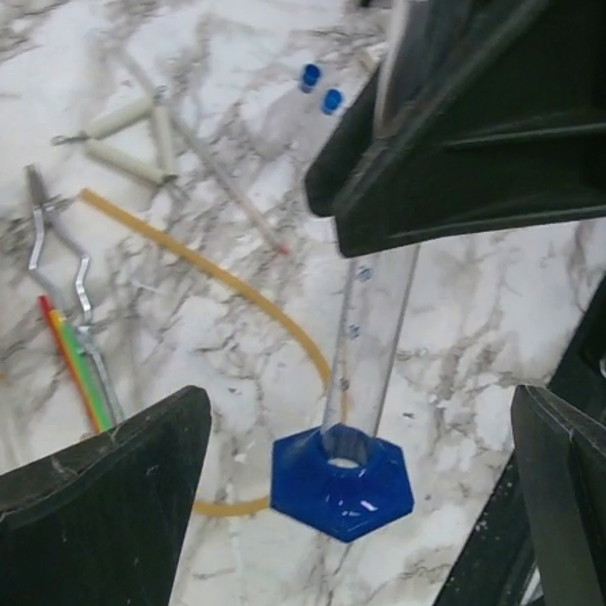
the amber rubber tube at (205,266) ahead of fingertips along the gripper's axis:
223 mm.
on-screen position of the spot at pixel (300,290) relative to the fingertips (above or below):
Above.
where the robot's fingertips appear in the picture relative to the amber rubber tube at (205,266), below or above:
Below.
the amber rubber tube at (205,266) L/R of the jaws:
Left.
